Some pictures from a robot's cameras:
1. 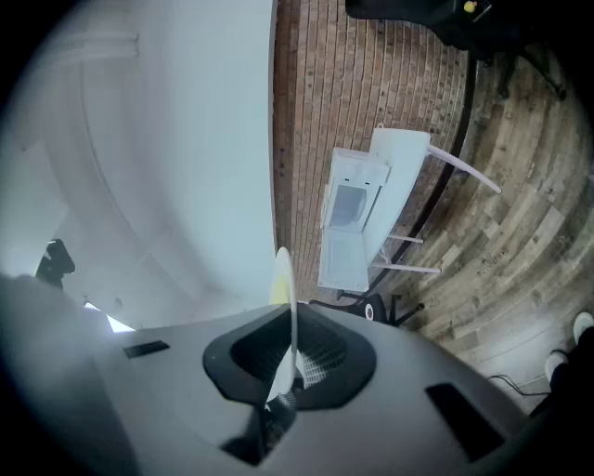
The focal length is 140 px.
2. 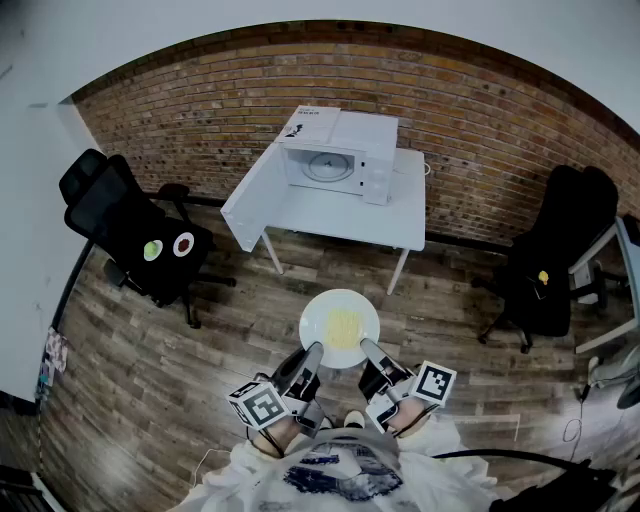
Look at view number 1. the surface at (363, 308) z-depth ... 1.18m
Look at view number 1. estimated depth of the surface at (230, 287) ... 2.55m
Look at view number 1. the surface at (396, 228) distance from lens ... 1.20m
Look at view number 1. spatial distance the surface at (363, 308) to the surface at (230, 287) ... 2.41m
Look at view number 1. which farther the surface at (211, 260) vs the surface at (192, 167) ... the surface at (211, 260)
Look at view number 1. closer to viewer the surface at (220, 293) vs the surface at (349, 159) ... the surface at (349, 159)
